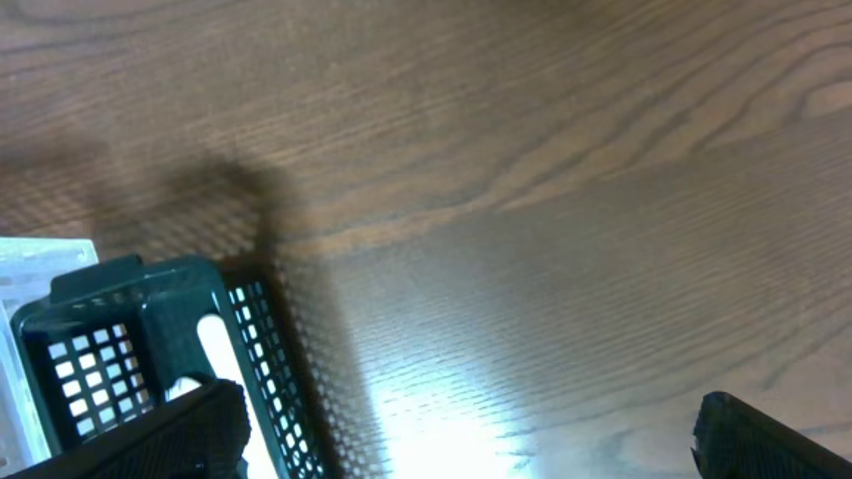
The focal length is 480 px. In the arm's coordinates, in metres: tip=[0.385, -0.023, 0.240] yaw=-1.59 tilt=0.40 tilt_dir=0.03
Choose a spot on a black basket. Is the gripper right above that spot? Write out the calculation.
Black basket: pixel (109, 347)
Where the gripper would land: (476, 285)
Offset right in the image ≈ -0.246 m
Offset up in the image ≈ -0.041 m
Image right, in the arm's axes = (cos(yaw), sin(yaw)) = (cos(-1.59), sin(-1.59)) = (-0.019, -1.000)
Image up, in the arm's axes = (-sin(yaw), cos(yaw)) = (1.000, -0.019)
Move = offset right · image right + offset up · image up = -0.246 · (-0.019, -1.000) + (-0.041) · (1.000, -0.019) = (-0.036, 0.247) m
Goal = tip + move = (0.385, -0.023) + (-0.036, 0.247) = (0.349, 0.224) m
Distance to move = √((-0.036)² + 0.247²) = 0.250 m
Lined up (within 0.02 m)? 0.250 ≥ 0.02, so no
